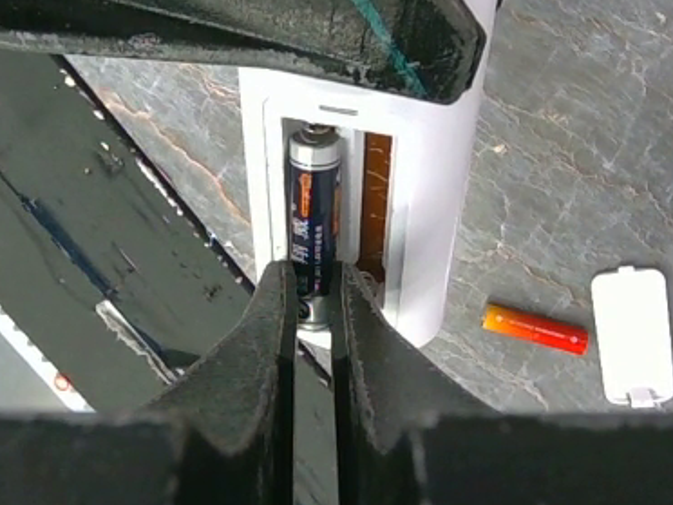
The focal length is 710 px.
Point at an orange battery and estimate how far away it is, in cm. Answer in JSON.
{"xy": [502, 319], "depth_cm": 29.2}
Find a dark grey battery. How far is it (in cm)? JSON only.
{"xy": [317, 147], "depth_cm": 12.5}
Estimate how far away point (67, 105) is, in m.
0.31
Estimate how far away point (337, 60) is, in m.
0.10
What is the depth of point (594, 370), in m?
0.30
